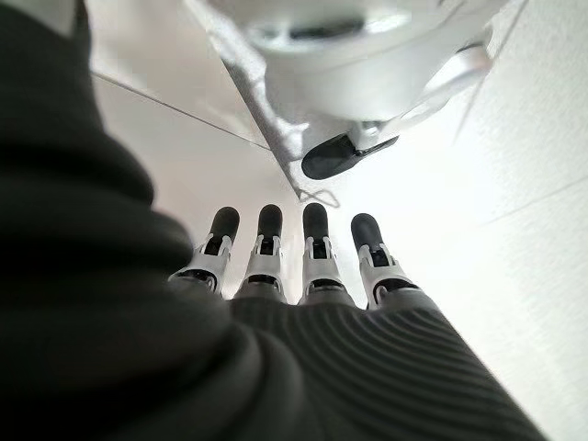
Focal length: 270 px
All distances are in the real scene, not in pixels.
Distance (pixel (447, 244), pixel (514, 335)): 19.0 centimeters
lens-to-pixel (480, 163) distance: 45.8 centimeters
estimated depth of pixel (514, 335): 46.5 centimeters
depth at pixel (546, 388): 45.1 centimeters
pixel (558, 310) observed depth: 44.5 centimeters
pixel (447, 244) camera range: 48.4 centimeters
